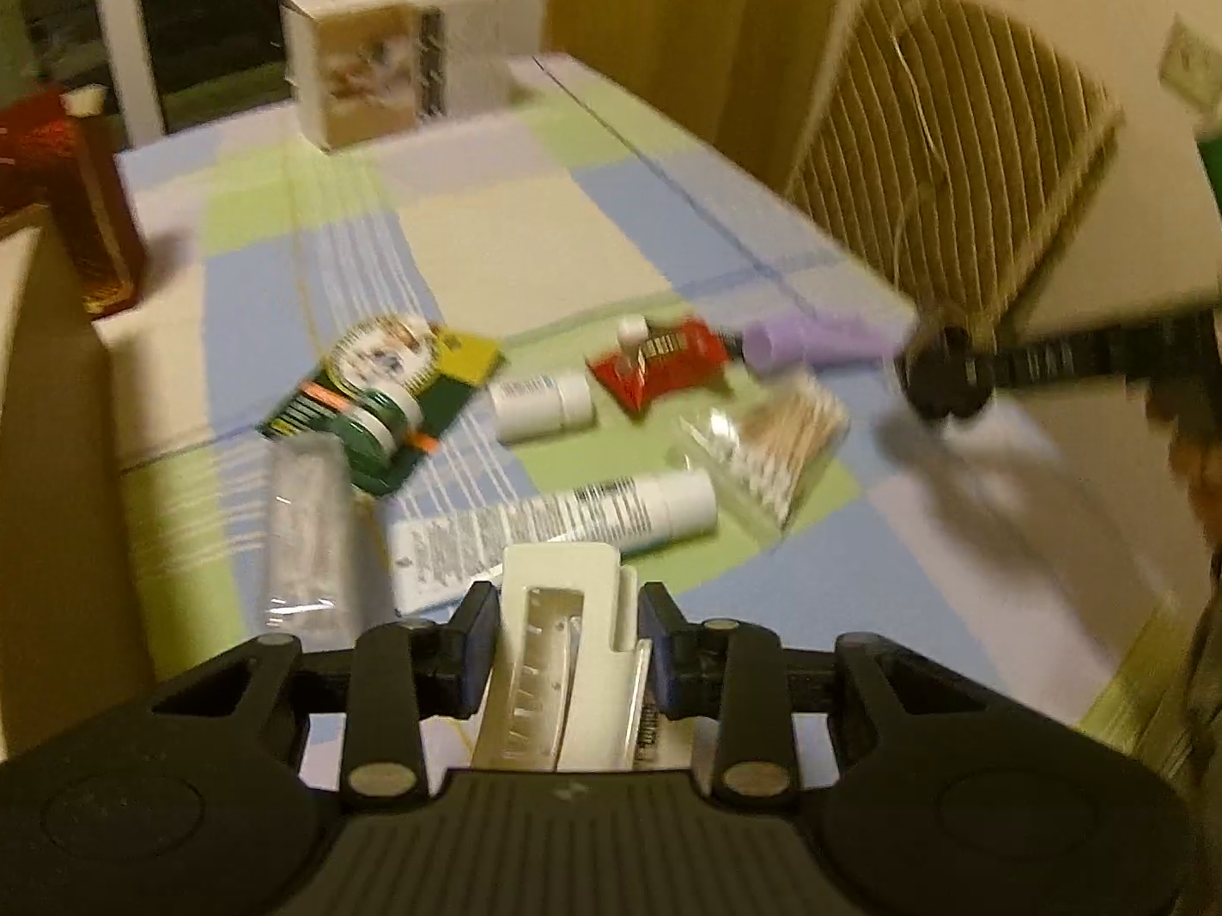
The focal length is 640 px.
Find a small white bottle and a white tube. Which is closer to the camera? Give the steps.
Small white bottle: pixel (549, 403), depth ≈ 29.6 cm
White tube: pixel (439, 558), depth ≈ 25.8 cm
Depths: 25.8 < 29.6
Answer: white tube
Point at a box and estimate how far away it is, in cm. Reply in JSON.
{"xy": [396, 50], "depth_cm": 44.5}
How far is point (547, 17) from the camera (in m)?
0.623
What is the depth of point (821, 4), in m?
0.758
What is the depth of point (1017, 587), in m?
0.269
